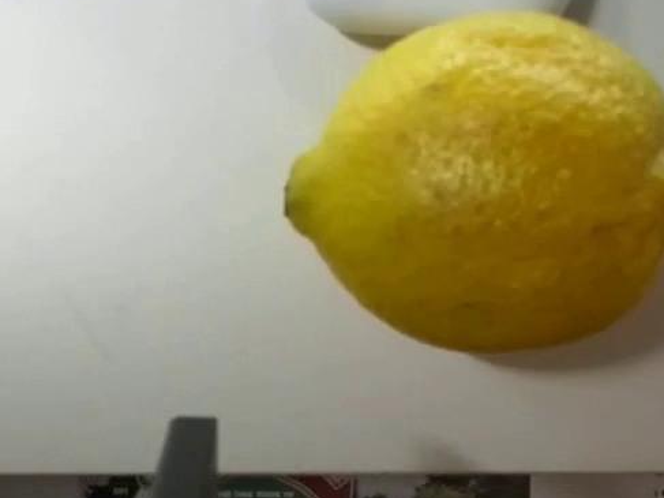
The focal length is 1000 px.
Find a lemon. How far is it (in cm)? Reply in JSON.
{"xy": [483, 187], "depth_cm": 17.6}
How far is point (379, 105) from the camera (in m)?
0.184
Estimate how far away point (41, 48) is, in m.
0.239
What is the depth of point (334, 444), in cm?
25.3
